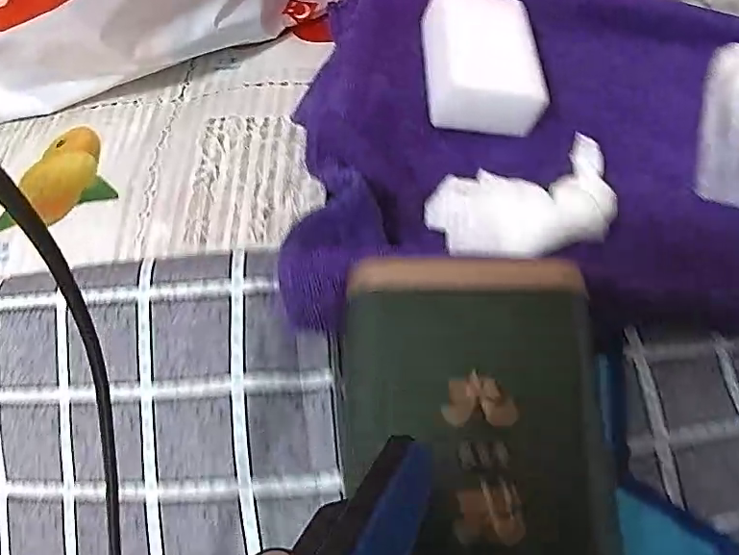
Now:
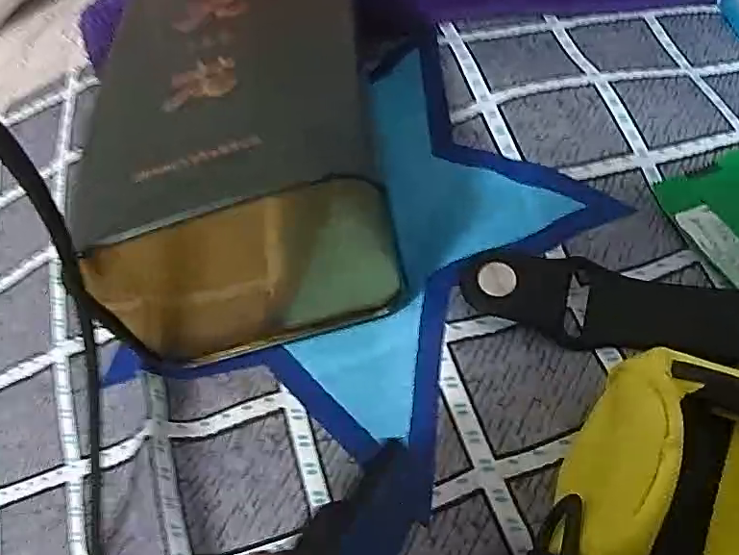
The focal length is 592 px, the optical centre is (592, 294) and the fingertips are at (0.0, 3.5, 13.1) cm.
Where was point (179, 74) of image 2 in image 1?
[463, 493]
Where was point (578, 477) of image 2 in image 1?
out of view
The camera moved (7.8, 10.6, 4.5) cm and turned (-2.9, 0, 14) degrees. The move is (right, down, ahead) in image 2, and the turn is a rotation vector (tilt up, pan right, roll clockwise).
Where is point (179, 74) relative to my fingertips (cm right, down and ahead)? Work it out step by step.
Same point in image 1: (463, 493)
Lens distortion: too large to triangulate
Depth ≈ 11.1 cm
Right of the camera ≈ -10.1 cm
Down from the camera ≈ -5.4 cm
From the fingertips = (right, down, depth) − fingertips = (-10.1, -5.4, 11.1) − (0.0, 3.5, 13.1) = (-10.1, -8.9, -2.0) cm
Between the fingers? no
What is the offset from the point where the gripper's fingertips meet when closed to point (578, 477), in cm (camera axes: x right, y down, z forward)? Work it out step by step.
Same point in image 1: out of view, so can't triangulate
Depth ≈ 12.4 cm
Right of the camera ≈ -0.3 cm
Down from the camera ≈ 4.0 cm
From the fingertips = (right, down, depth) − fingertips = (-0.3, 4.0, 12.4) − (0.0, 3.5, 13.1) = (-0.3, 0.5, -0.7) cm
Between the fingers? yes
